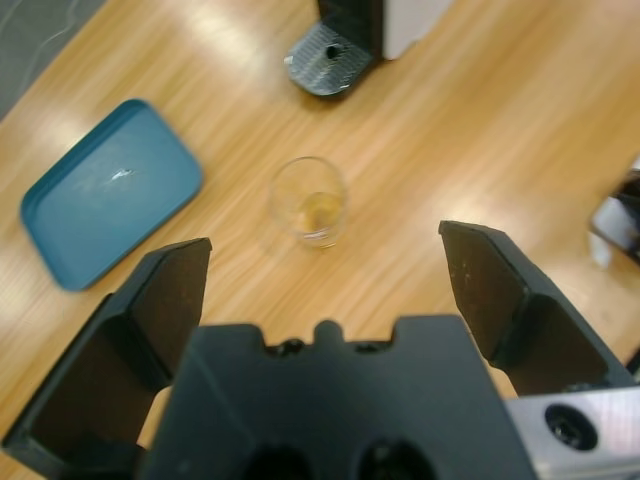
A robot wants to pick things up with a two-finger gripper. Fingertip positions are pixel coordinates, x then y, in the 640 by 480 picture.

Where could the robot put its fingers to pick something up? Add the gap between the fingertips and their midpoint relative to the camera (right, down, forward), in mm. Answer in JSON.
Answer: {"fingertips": [[134, 232], [146, 250]], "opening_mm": 30, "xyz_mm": [-229, -22, 365]}

